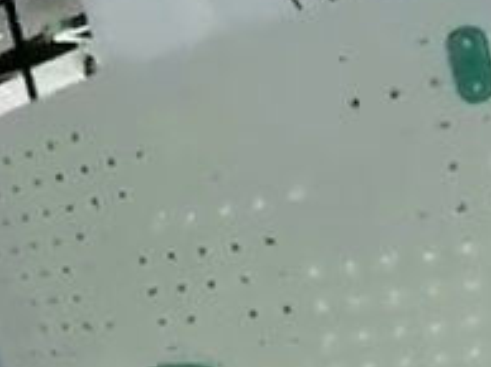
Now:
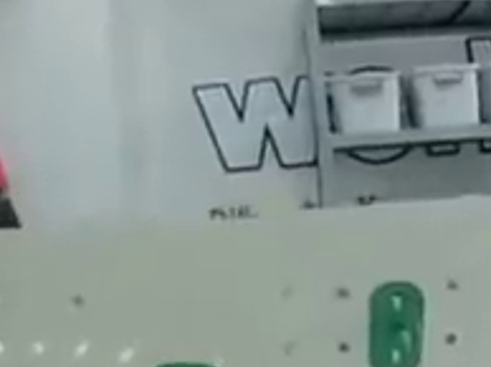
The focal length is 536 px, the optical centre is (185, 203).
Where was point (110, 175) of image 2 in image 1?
hidden
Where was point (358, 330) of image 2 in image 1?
[443, 71]
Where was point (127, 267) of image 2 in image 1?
[261, 55]
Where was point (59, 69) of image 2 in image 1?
out of view
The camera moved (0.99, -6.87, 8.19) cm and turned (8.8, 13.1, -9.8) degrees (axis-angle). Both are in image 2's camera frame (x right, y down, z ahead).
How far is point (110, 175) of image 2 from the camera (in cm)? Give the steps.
Match in image 1: hidden, so can't triangulate
Depth ≈ 256.0 cm
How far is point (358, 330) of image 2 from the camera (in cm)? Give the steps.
Match in image 1: (443, 71)
Lens distortion: too large to triangulate
Depth ≈ 23.1 cm
